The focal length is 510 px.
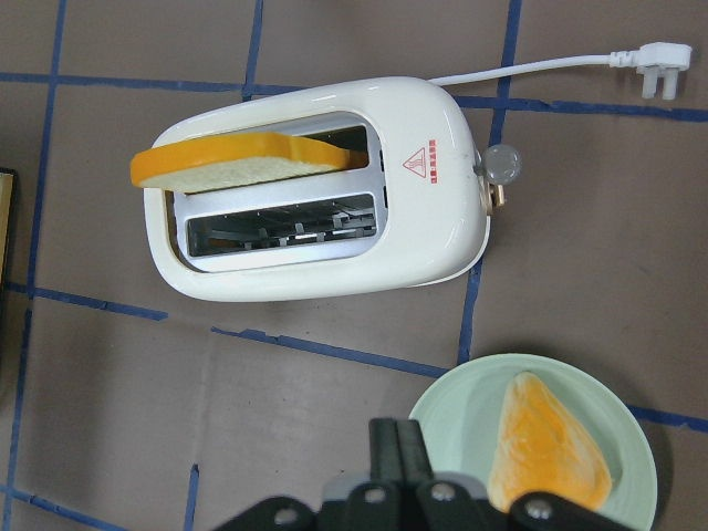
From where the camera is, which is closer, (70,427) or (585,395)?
(585,395)

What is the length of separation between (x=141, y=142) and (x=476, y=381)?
16.23 inches

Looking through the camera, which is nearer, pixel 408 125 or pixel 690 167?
pixel 408 125

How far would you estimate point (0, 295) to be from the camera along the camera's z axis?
0.586 metres

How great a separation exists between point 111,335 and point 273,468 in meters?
0.226

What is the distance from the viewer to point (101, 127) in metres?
0.550

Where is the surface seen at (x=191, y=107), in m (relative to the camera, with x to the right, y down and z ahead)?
(-0.172, -0.157, 0.520)

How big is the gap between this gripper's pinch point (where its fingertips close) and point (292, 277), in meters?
0.176

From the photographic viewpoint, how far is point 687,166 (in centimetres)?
39.8

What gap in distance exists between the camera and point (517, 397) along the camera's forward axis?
0.407 metres

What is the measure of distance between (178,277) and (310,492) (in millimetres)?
265

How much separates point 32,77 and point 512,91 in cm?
52.5

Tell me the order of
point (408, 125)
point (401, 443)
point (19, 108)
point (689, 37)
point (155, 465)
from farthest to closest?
1. point (19, 108)
2. point (155, 465)
3. point (689, 37)
4. point (408, 125)
5. point (401, 443)

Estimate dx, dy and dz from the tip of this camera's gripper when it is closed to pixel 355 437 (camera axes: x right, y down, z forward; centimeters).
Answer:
(-1.5, 10.2, 31.3)

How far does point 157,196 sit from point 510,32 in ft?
1.041

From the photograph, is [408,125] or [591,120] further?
[591,120]

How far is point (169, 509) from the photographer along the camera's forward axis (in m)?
0.527

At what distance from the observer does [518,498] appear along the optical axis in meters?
0.110

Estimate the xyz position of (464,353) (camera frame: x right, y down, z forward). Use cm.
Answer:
(9.0, 8.0, 44.6)

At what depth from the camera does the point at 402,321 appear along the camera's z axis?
0.461m

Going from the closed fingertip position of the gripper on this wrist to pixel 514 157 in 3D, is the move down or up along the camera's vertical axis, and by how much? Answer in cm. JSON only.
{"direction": "up", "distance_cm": 12.2}

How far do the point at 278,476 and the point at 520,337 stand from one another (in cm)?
26.5

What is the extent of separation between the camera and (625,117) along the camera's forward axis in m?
0.410

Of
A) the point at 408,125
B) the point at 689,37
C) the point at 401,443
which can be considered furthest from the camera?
the point at 689,37

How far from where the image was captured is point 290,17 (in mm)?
491

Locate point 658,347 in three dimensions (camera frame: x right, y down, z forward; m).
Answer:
(0.236, 0.068, 0.403)

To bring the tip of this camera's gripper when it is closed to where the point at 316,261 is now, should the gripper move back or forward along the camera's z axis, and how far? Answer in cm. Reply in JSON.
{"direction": "forward", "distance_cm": 15.5}
